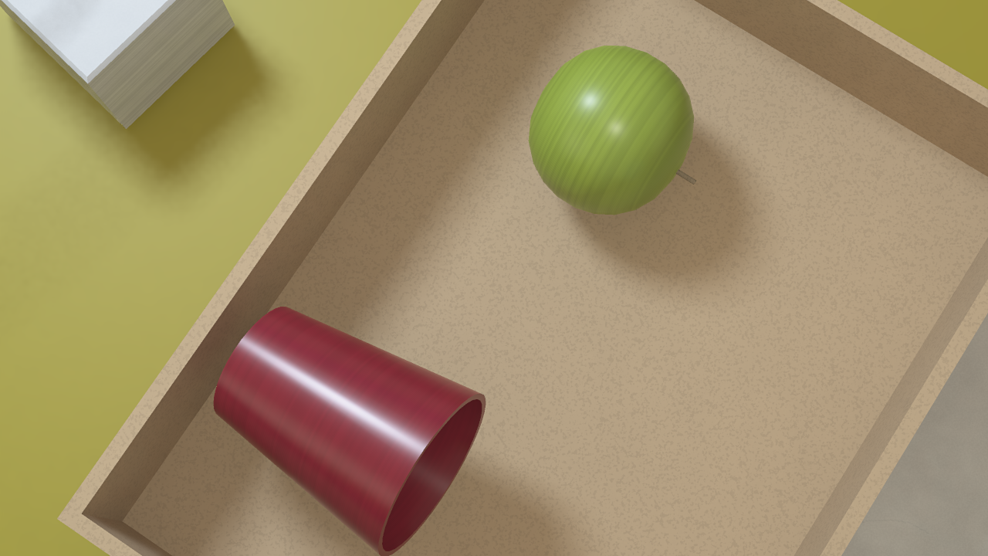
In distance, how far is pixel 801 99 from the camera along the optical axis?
2.594 feet

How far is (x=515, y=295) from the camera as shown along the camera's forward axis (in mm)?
772

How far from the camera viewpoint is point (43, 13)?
73.1 cm

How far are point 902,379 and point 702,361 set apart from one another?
0.325ft

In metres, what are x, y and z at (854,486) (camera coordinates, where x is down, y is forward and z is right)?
(0.095, 0.698, 0.165)

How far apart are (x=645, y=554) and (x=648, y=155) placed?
195mm

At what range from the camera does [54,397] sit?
770 mm

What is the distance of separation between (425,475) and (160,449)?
0.131m

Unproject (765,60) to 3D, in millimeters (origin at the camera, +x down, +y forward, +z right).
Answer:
(-113, 795, 141)

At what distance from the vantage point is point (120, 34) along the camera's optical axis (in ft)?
2.388

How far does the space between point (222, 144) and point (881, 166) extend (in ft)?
1.116

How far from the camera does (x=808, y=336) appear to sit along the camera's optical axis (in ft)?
2.512

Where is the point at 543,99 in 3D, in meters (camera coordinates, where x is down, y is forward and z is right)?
(-0.085, 0.730, 0.023)

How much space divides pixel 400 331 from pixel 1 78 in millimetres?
253

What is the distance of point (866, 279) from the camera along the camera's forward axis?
771 mm

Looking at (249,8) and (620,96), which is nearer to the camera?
(620,96)

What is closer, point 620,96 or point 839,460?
point 620,96

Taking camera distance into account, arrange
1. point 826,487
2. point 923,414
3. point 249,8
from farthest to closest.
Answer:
point 249,8 → point 826,487 → point 923,414

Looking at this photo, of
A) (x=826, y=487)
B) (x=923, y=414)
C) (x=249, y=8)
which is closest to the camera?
(x=923, y=414)

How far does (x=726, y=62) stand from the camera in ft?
2.610

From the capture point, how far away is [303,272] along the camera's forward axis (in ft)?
2.547

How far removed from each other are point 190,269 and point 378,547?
7.84 inches
